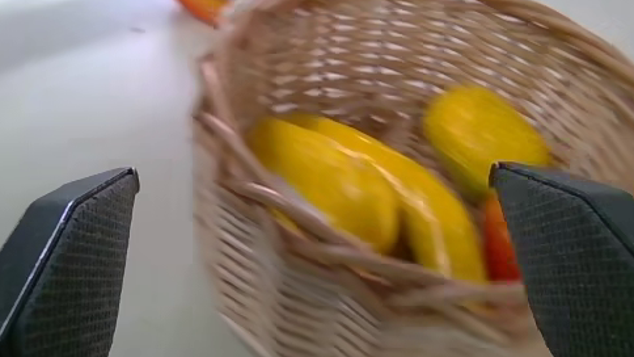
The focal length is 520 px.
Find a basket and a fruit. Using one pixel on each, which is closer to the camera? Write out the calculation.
Basket: pixel (383, 336), depth ≈ 14.7 cm
Fruit: pixel (476, 131), depth ≈ 26.8 cm
Compare the depths: 14.7 < 26.8
Answer: basket
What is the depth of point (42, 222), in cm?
7.1
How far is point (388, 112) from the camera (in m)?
0.313
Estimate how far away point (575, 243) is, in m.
0.075
